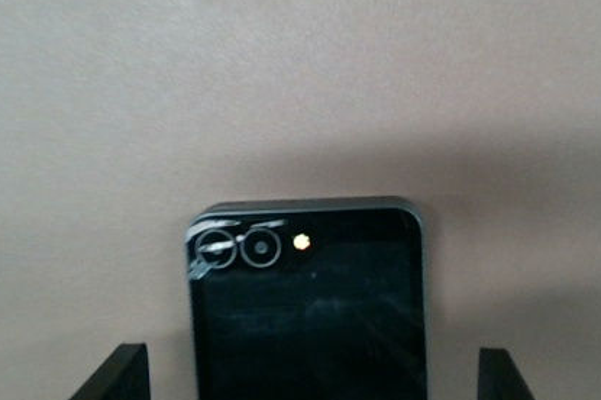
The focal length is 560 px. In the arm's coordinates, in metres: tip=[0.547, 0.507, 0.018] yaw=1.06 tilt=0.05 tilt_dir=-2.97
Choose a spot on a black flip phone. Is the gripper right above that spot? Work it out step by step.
Black flip phone: at (309, 313)
Where the gripper would land: (320, 352)
Error right in the image ≈ -0.003 m
Error up in the image ≈ 0.012 m
Image right, in the arm's axes = (cos(yaw), sin(yaw)) = (cos(1.06), sin(1.06)) = (0.489, 0.872)
Image up, in the arm's axes = (-sin(yaw), cos(yaw)) = (-0.872, 0.489)
Move = error right · image right + error up · image up = -0.003 · (0.489, 0.872) + 0.012 · (-0.872, 0.489) = (-0.012, 0.003) m
Target = tip + move = (0.547, 0.507) + (-0.012, 0.003) = (0.535, 0.510) m
Length of the move = √((-0.012)² + 0.003²) = 0.012 m
Lined up (within 0.02 m)? 0.012 < 0.02, so yes
